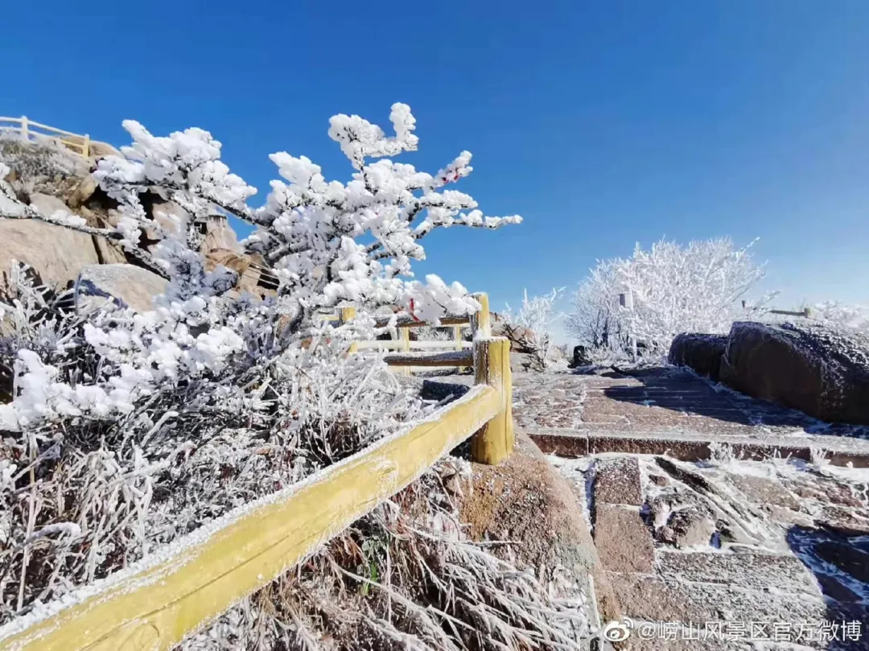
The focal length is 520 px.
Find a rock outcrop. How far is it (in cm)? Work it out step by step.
Pixel: (535, 518)
Opposite edges: (481, 464), (619, 615)
Apparent size = √((619 - 481)² + (615 - 464)²) = 205 px
True size ≈ 84.0 cm
Distance = focal length × true size / apparent size = 520 × 84.0 / 205 = 213.1 cm
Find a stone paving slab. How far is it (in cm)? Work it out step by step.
Pixel: (739, 570)
Opposite edges: (657, 562), (813, 578)
Apparent size = √((813 - 657)² + (578 - 562)²) = 157 px
True size ≈ 62.1 cm
Distance = focal length × true size / apparent size = 520 × 62.1 / 157 = 205.7 cm
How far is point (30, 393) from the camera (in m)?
1.455
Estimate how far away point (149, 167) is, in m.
1.548
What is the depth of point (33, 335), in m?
2.001
